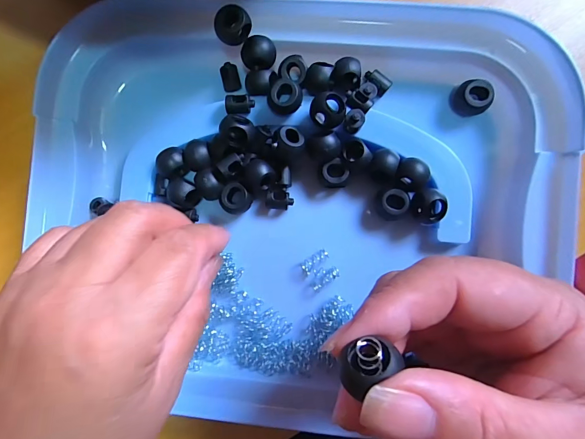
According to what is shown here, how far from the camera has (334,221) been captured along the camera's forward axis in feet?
0.631

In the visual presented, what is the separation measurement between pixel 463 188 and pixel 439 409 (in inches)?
4.93

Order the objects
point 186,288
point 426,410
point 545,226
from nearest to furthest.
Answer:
point 426,410 < point 186,288 < point 545,226

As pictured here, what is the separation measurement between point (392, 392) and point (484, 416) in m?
0.023

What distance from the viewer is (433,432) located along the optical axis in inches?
3.49

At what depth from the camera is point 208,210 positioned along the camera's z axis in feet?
0.648

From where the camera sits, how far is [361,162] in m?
0.181

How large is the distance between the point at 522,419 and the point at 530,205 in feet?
0.367

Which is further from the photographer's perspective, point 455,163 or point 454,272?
point 455,163

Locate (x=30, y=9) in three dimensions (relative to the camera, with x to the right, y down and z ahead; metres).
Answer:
(-0.167, -0.134, 0.211)

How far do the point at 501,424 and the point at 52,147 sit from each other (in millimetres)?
216

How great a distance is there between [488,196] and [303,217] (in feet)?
0.326

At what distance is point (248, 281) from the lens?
7.58 inches

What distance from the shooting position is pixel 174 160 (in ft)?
0.600

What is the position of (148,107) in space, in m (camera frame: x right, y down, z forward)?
(-0.081, -0.063, 0.190)

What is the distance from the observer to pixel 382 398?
8.8 centimetres

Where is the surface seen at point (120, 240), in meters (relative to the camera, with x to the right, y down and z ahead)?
(-0.064, 0.008, 0.128)

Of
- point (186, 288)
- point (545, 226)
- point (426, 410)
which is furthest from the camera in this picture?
point (545, 226)

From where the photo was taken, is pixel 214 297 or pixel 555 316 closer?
pixel 555 316

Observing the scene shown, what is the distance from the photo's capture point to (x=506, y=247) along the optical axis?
18.1cm

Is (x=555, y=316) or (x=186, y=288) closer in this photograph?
(x=555, y=316)

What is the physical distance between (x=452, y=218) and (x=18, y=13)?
28.8 centimetres

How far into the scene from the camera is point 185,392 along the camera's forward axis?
0.566ft
